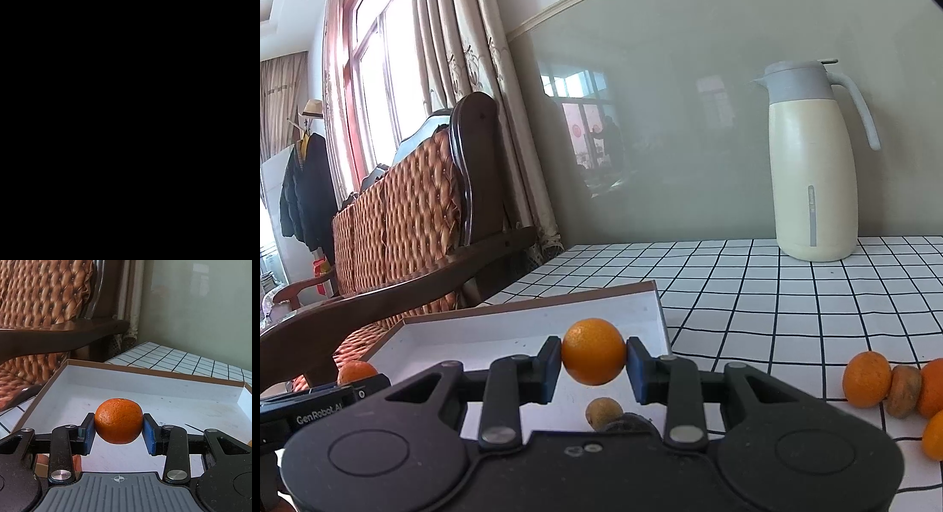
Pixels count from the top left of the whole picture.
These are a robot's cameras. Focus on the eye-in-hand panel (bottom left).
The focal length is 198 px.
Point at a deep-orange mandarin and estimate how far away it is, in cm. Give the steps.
Position in the image: (118, 420)
Endpoints: (117, 444), (119, 398)
Size in the image = sqrt((119 - 117)**2 + (444 - 398)**2) = 46 px
Real size ~ 3.2 cm
Distance = focal length * real size / size in the image = 198 * 3.2 / 46 = 13.8 cm
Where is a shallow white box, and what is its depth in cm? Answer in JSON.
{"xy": [172, 391], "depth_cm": 32.9}
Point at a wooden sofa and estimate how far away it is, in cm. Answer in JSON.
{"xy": [27, 299], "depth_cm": 65.1}
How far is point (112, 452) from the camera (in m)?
0.207
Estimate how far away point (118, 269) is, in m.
0.605
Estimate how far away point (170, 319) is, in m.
0.655
